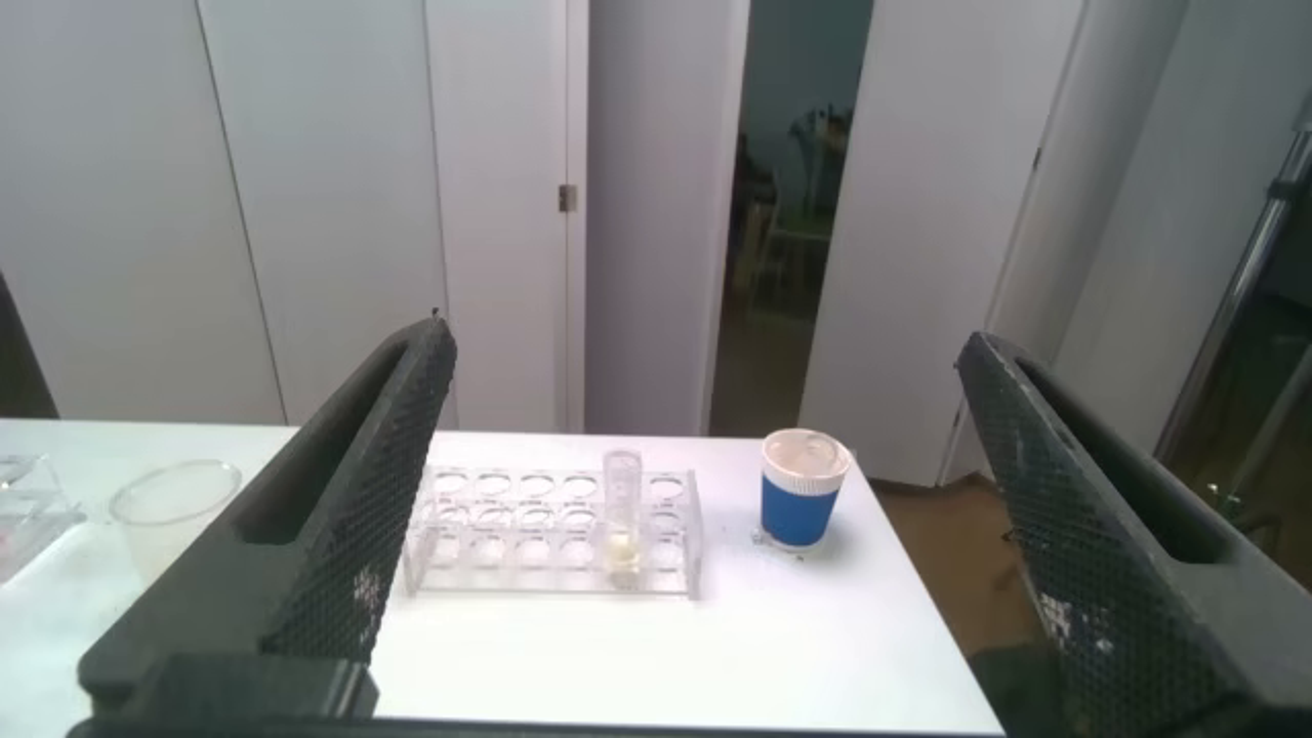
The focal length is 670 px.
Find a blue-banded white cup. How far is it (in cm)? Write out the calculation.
Location: (804, 458)
Edge pixels: (804, 546), (807, 432)
Span in the image = sqrt((807 - 804)^2 + (546 - 432)^2) = 114 px
Real span ≈ 10.2 cm
Distance = focal length * real span / span in the image = 670 * 10.2 / 114 = 59.9 cm
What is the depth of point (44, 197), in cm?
119.9
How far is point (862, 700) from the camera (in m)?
0.466
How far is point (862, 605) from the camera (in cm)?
54.4
